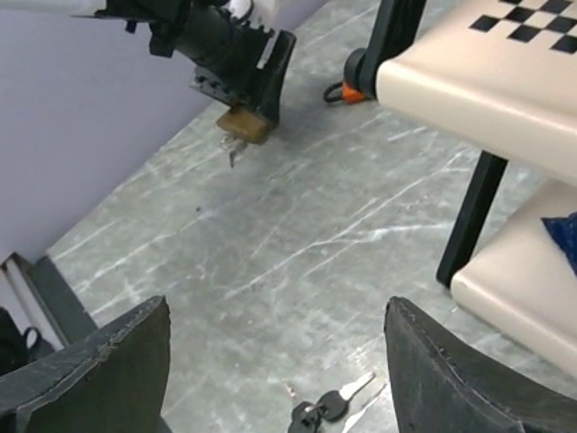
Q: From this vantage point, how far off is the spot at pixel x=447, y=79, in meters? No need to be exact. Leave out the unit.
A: 0.27
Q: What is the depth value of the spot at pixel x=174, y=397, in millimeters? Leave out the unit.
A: 509
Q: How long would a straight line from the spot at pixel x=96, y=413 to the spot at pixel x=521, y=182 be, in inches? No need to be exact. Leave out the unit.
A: 19
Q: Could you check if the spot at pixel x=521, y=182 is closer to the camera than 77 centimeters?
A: yes
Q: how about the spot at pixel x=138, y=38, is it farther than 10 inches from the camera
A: yes
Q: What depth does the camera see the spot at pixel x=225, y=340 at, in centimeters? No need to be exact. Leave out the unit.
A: 53
